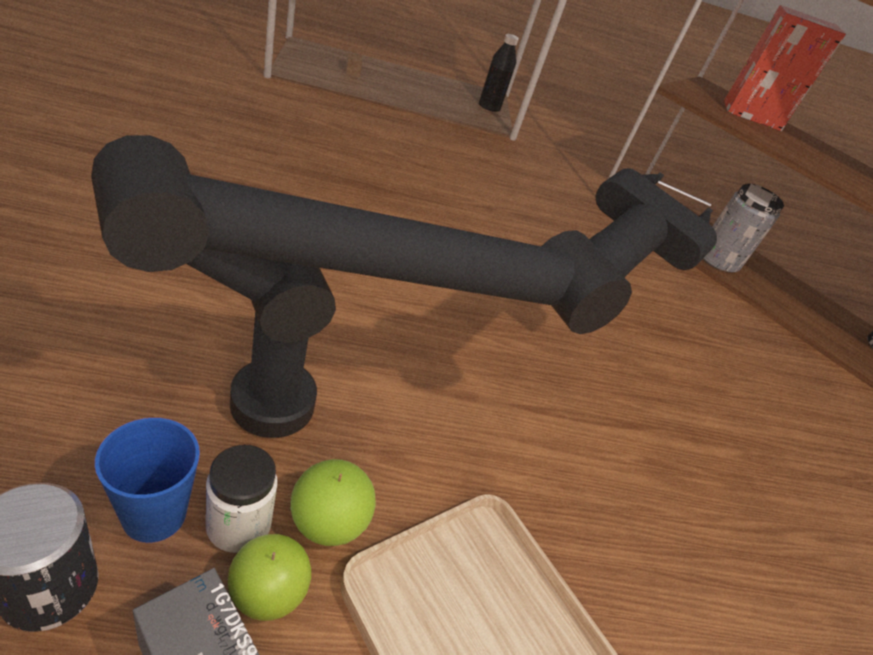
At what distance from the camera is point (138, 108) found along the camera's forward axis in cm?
111.3

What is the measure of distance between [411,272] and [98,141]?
0.748 metres

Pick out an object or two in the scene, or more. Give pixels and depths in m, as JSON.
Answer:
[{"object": "jar", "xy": [239, 496], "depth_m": 0.528}, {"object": "cup", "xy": [147, 471], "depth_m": 0.594}]

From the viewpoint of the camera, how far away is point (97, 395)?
67.6 cm

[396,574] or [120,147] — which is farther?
[396,574]

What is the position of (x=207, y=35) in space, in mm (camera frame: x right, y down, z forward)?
(-517, -659, 1408)

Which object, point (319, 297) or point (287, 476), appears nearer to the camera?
point (319, 297)

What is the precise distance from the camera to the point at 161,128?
3.563 ft

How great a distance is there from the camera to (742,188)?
1.131 m

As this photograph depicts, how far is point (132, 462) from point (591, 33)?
7.221 ft

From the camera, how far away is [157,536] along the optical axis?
1.877 ft

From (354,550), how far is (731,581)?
0.433 metres

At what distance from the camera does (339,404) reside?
29.54 inches

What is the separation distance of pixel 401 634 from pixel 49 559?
29.9cm

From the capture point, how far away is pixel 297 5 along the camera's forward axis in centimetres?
169.0

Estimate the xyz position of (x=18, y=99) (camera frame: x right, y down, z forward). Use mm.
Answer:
(-697, -380, 1039)

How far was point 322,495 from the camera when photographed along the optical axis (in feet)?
1.896

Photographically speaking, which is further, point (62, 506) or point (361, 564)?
point (361, 564)
